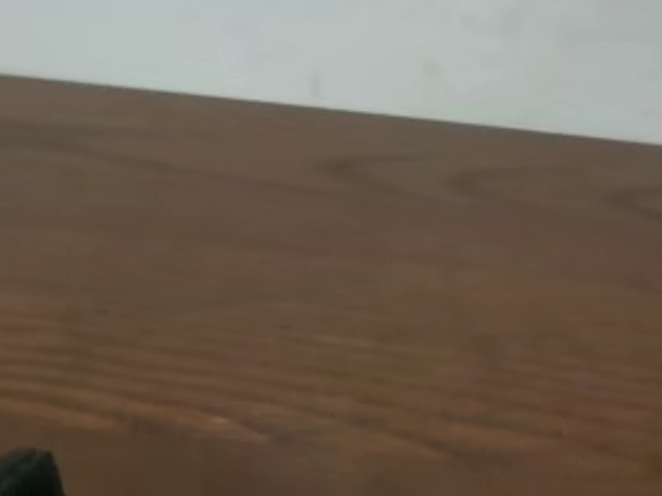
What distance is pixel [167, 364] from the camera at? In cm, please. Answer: ~36.3 cm.
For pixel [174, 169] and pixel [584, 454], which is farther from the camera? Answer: Pixel [174, 169].
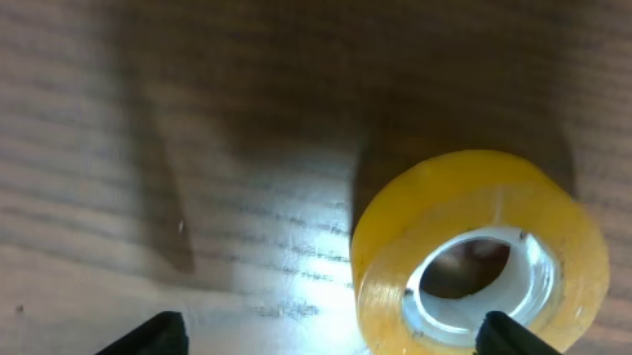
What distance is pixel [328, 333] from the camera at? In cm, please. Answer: ~11.7 cm.
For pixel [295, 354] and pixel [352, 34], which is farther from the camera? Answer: Pixel [295, 354].
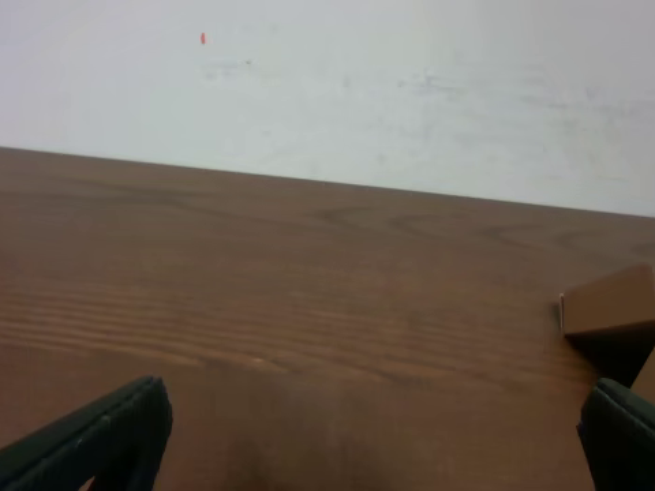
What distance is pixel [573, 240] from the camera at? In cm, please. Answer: ~52.5 cm.
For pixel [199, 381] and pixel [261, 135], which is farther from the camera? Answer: Pixel [261, 135].
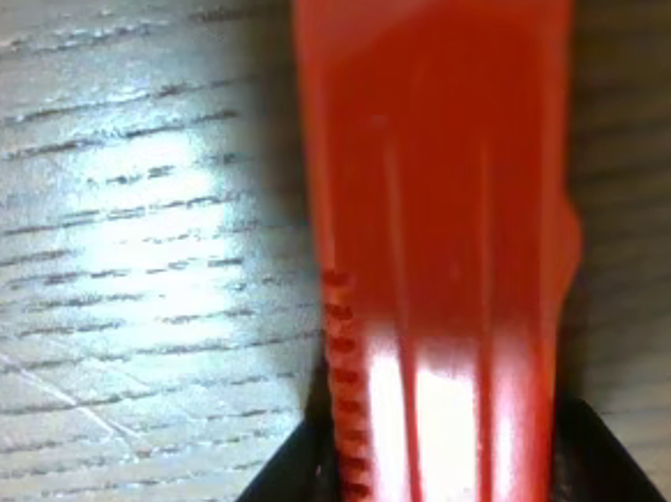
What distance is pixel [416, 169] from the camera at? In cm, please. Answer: ~7.1 cm.
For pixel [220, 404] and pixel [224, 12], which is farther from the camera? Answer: Pixel [220, 404].
